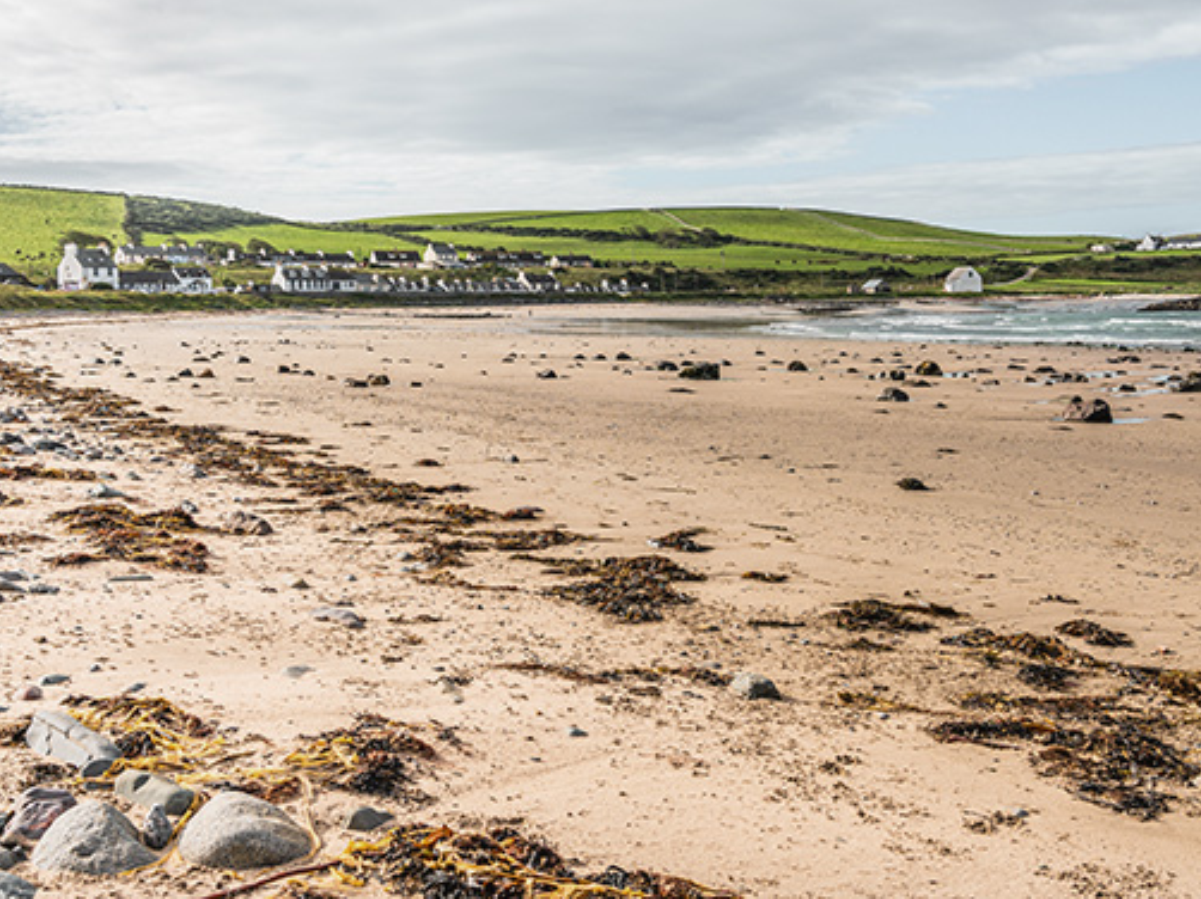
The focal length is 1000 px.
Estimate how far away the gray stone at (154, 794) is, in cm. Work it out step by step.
Edge pixels: (114, 781), (194, 801)
Physical span ≈ 34.5 cm
Apparent span = √((194 - 114)² + (801 - 781)²) = 82 px
Distance = focal length · physical span / apparent span = 1000 · 34.5 / 82 = 420.7 cm
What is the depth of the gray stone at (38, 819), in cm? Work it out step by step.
Edge pixels: (3, 842), (60, 789)
Physical span ≈ 30.9 cm
Apparent span = √((60 - 3)² + (842 - 789)²) = 78 px
Distance = focal length · physical span / apparent span = 1000 · 30.9 / 78 = 396.2 cm
